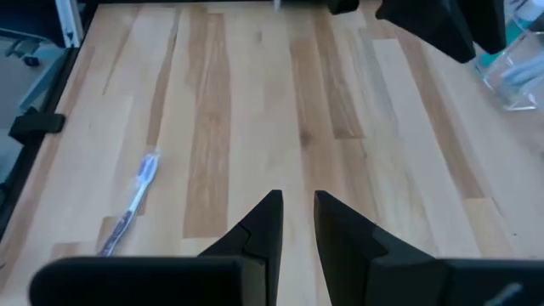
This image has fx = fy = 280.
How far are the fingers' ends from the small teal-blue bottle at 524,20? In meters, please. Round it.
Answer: 0.43
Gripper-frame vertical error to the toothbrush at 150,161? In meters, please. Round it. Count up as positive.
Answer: -0.07
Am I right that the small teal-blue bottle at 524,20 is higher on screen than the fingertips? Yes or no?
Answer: yes
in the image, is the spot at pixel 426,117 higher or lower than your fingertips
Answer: higher
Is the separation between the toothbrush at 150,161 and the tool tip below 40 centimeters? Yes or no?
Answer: yes
